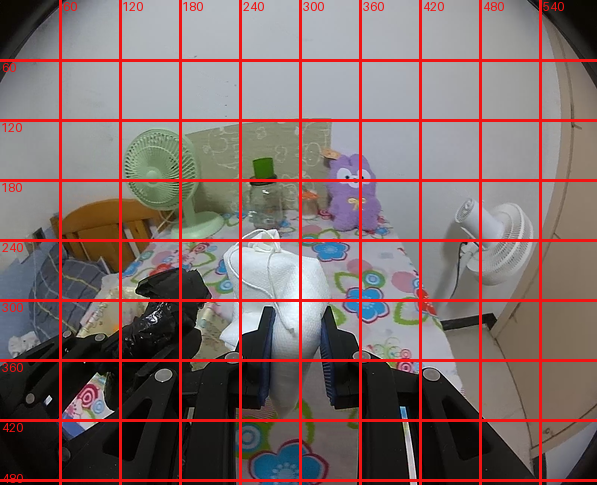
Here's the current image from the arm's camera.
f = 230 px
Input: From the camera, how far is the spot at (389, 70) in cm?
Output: 45.9
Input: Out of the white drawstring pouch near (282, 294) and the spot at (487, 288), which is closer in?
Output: white drawstring pouch near (282, 294)
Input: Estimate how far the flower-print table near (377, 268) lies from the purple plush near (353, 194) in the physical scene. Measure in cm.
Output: 21.3
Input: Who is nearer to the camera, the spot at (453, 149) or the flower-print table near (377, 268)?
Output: flower-print table near (377, 268)
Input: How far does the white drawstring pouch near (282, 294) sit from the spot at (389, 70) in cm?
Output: 70.5
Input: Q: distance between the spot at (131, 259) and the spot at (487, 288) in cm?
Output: 176.9
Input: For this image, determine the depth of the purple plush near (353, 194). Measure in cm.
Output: 56.2
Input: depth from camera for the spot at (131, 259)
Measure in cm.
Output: 85.9
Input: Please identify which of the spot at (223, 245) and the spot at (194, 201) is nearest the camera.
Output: spot at (223, 245)
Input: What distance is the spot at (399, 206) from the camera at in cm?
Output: 69.9
